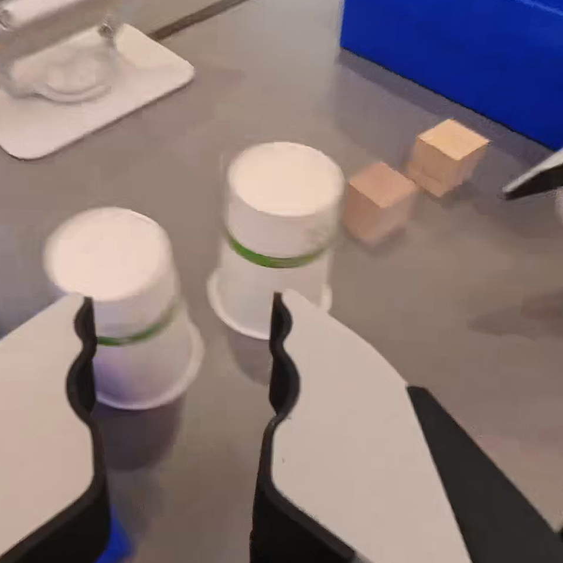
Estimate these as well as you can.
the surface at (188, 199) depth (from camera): 0.421 meters
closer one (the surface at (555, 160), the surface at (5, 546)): the surface at (5, 546)
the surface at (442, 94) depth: 0.543 meters
